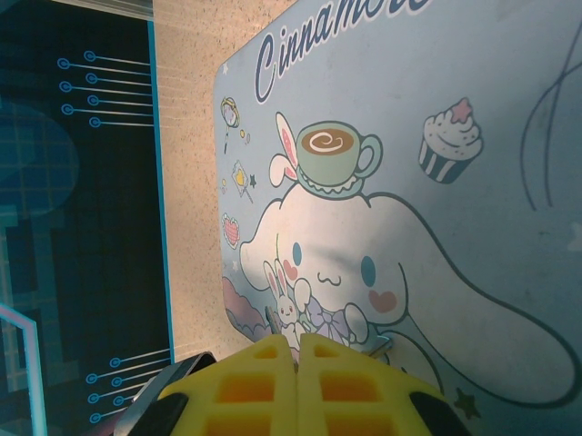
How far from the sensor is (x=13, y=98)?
54.8cm

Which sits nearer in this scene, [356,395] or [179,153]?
[356,395]

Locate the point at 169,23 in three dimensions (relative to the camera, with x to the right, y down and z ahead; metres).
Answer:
(-0.174, -0.282, 0.501)

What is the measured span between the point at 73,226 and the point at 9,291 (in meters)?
0.133

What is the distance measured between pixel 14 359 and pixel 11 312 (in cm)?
7.5

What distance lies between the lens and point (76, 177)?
59.9 cm

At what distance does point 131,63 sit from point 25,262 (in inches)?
15.09

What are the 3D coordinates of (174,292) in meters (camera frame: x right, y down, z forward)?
(-0.195, 0.116, 0.585)

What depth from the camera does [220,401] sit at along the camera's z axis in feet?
0.216

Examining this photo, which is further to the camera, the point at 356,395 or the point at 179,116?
the point at 179,116

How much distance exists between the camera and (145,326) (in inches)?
26.33

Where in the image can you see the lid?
(436, 182)

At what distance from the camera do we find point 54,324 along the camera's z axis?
590 mm

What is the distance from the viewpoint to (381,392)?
6.5 cm

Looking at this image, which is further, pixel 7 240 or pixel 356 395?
pixel 7 240

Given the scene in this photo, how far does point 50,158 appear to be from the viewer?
0.578m

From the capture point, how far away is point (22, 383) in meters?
0.571

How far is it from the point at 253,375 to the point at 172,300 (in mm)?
574
